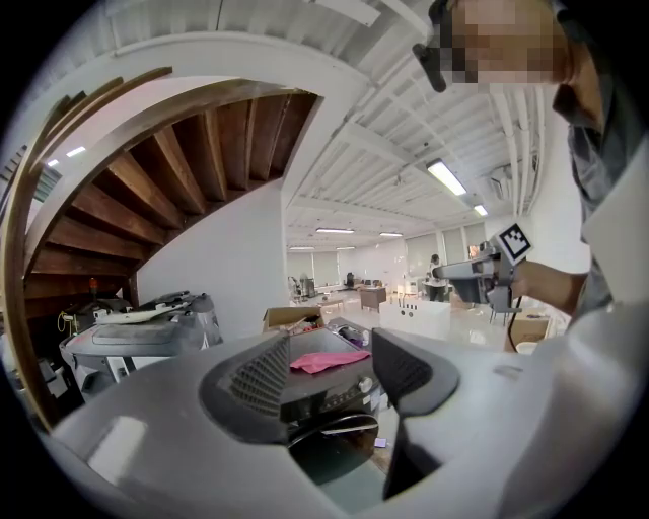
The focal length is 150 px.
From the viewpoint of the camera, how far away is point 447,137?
1154mm

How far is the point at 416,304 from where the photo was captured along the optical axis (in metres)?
2.78

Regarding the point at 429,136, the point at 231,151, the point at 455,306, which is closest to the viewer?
the point at 231,151

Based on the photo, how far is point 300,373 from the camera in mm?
528

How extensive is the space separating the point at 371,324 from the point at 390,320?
53.7 centimetres

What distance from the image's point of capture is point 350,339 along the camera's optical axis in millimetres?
1021

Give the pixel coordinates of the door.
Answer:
(330,430)

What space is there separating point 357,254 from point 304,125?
496.7 cm

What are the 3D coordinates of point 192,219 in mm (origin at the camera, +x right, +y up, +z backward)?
(-1440, 407, -1293)

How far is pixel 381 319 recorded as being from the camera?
137.77 inches

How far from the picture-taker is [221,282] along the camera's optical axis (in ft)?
4.77

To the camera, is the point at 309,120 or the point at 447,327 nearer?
the point at 309,120

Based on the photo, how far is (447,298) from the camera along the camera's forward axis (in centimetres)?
381.8

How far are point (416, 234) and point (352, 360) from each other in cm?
528.0

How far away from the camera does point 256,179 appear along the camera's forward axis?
163.2 centimetres

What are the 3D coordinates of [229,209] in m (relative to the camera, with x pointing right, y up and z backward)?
(-1.109, 0.551, -1.527)

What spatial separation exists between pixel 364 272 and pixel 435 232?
285.0 cm

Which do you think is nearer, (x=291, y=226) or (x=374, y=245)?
(x=291, y=226)
